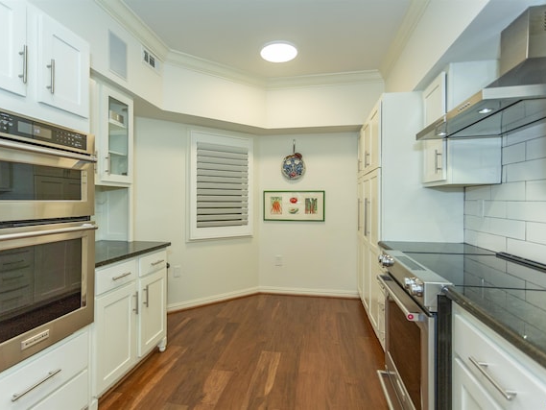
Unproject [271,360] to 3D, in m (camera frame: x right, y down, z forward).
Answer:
(-0.02, 1.22, 2.31)

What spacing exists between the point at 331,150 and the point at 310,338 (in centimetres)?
231

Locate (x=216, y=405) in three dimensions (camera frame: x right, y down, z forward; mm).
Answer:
(-349, 1231, 1789)

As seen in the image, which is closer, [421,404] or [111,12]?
[421,404]

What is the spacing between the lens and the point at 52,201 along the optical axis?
1.32 metres

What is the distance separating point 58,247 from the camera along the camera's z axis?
4.47 ft

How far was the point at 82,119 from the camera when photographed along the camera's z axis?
63.6 inches

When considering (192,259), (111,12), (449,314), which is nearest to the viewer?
(449,314)

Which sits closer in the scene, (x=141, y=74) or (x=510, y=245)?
(x=510, y=245)

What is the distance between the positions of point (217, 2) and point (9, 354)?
2.43 meters

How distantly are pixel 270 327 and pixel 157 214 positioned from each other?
5.59ft

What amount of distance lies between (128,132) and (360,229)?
2.58 m

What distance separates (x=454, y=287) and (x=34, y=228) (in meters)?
1.76

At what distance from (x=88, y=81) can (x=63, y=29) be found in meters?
0.26

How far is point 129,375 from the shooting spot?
2.06 m

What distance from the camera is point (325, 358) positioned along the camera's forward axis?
2354mm

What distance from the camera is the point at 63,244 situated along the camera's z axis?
4.57 ft

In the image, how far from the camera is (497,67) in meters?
1.85

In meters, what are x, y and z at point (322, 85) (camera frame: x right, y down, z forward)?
(0.59, -1.42, 3.52)

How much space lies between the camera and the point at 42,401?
128cm

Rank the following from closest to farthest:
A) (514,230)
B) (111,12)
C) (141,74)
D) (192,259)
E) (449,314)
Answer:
1. (449,314)
2. (514,230)
3. (111,12)
4. (141,74)
5. (192,259)

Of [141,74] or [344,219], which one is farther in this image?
[344,219]

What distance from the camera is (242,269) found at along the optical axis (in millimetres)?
3838
